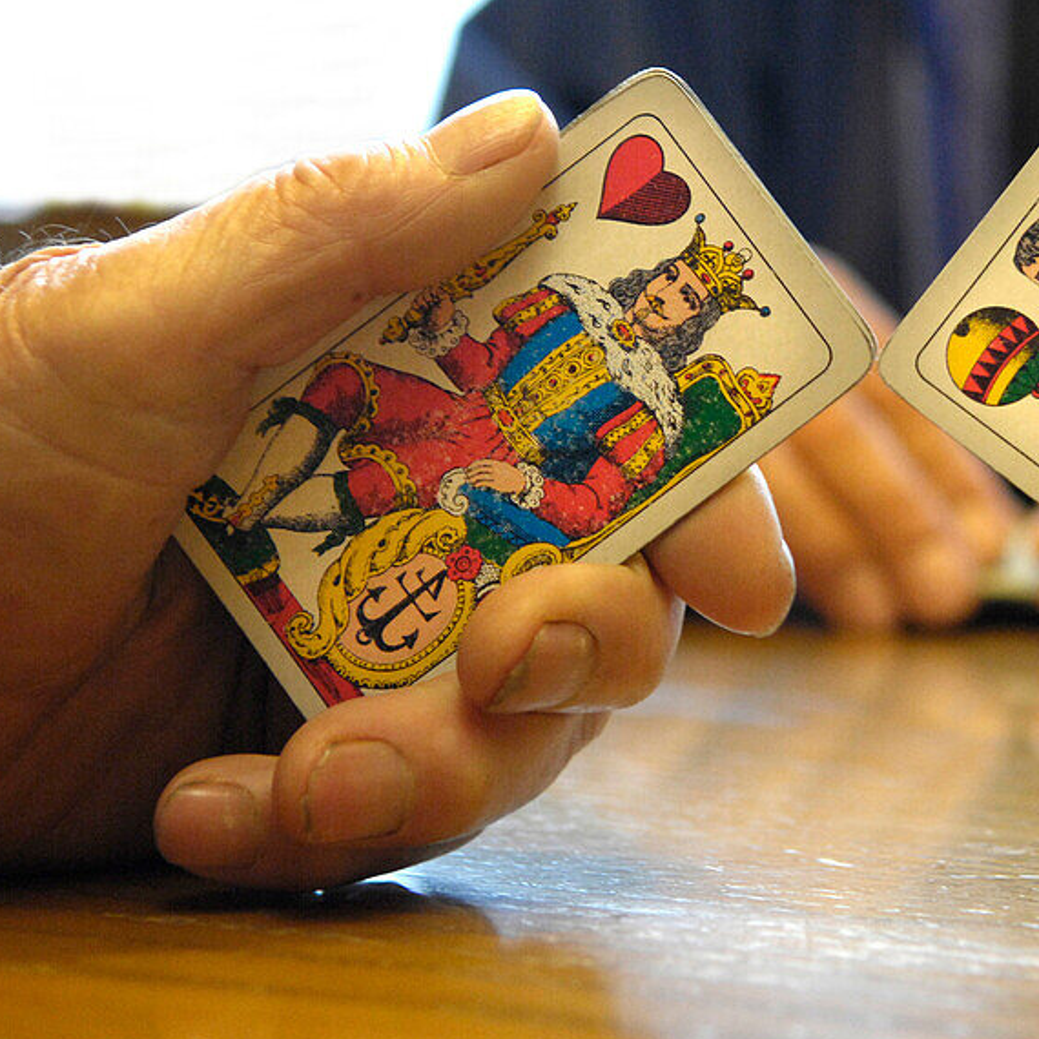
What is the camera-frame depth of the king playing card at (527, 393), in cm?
31.3
